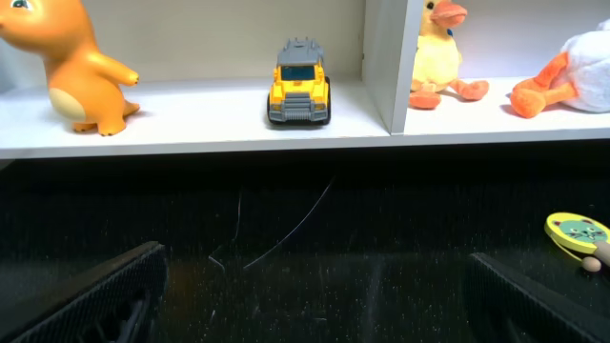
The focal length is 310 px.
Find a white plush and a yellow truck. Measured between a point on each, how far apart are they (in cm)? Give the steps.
White plush: pixel (587, 47), depth ≈ 28.8 cm
Yellow truck: pixel (299, 94), depth ≈ 28.1 cm
Gap in the image plane ≈ 27.4 cm
Depth gap = 28.8 − 28.1 = 0.7 cm
Distance = √(gap in the image plane² + depth gap²) = √(27.4² + 0.7²) = 27.4 cm
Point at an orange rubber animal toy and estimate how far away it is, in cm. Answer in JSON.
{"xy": [45, 25], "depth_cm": 25.7}
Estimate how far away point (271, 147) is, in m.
0.298
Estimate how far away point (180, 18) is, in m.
0.412
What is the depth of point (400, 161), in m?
0.425
